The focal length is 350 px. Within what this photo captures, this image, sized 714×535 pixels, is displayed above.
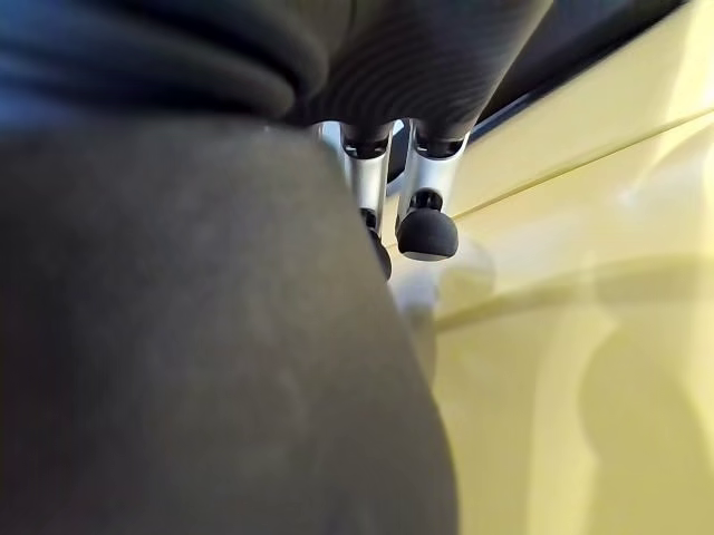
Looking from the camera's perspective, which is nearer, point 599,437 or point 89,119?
point 89,119

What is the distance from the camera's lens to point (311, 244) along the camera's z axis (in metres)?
0.064

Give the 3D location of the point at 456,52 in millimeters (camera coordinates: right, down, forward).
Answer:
(22, -45, 68)

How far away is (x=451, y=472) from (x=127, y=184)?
9.0cm

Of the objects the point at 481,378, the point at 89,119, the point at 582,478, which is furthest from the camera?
the point at 481,378

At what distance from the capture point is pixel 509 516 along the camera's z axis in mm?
123

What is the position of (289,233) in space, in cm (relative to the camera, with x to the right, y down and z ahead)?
(-0.9, -0.9, 6.2)

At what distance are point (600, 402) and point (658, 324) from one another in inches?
1.32

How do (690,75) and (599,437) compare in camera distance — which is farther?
(690,75)

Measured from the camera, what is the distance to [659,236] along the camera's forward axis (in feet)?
0.433

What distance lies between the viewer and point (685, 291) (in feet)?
0.390

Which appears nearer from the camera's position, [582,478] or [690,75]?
[582,478]

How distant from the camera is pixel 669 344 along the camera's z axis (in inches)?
4.58

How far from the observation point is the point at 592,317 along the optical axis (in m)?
0.134

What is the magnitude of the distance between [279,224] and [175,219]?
1.6 cm

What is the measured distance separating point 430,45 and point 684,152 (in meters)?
0.139

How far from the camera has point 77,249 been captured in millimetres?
45

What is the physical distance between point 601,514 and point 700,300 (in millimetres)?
76

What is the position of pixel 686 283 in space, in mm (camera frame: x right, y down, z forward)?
(119, 0, 120)

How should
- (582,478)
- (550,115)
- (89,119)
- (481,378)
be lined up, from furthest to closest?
1. (550,115)
2. (481,378)
3. (582,478)
4. (89,119)

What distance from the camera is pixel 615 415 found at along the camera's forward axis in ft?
0.386

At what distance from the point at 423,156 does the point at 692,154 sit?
110 millimetres

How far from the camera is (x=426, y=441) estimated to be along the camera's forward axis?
2.85 inches
